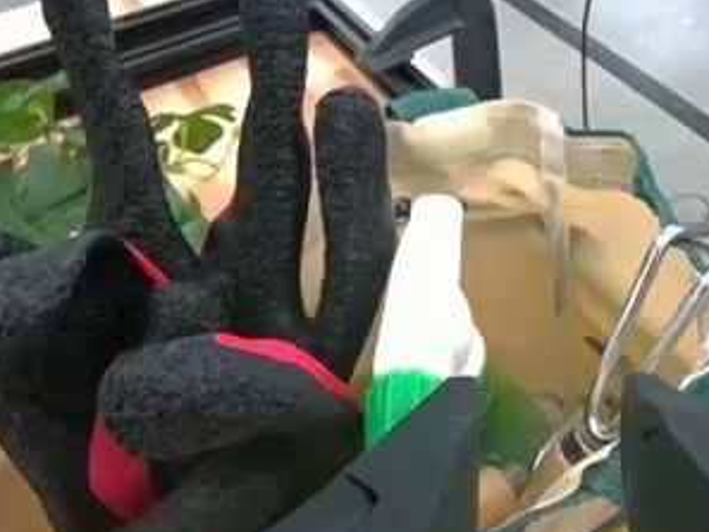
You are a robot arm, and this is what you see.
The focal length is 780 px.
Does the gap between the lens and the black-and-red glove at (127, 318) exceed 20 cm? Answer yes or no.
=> No.
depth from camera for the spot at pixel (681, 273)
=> 17.8 cm.
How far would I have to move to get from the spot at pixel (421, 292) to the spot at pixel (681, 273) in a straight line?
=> 7.1 cm.
